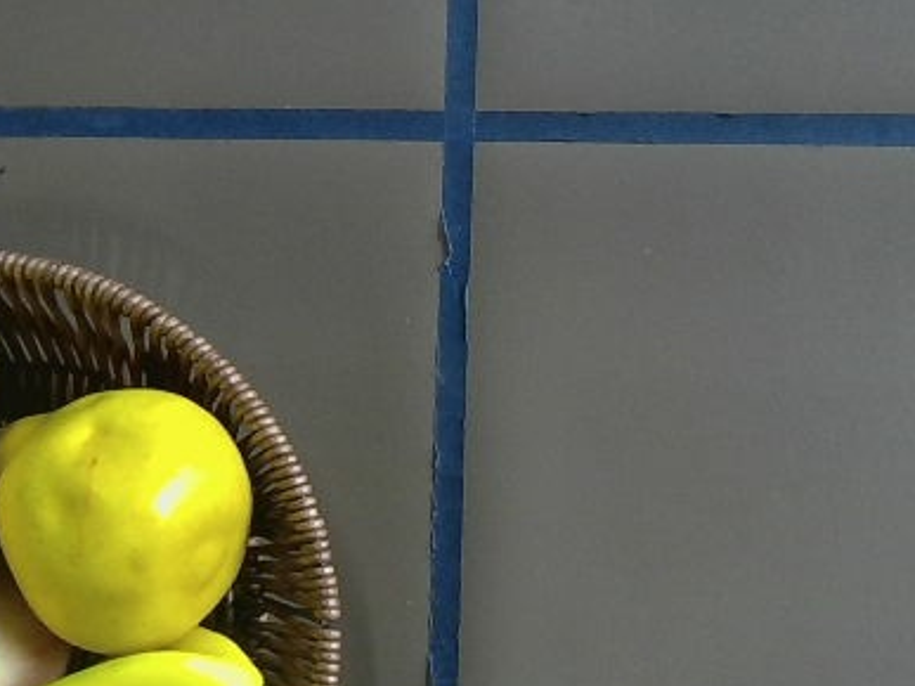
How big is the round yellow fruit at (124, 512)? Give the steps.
Actual size ≈ 7.3 cm
Endpoints: (86, 396), (168, 642)
Size in the image = √((168 − 86)² + (642 − 396)²) = 259 px
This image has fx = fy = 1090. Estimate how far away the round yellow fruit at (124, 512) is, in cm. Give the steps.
Depth = focal length × actual size / size in the image = 1090 × 7.3 / 259 = 30.7 cm
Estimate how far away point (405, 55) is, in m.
0.36
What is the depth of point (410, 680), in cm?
36.4
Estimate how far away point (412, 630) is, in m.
0.36
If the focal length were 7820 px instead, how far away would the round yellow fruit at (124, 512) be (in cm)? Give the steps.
Depth = focal length × actual size / size in the image = 7820 × 7.3 / 259 = 220.4 cm
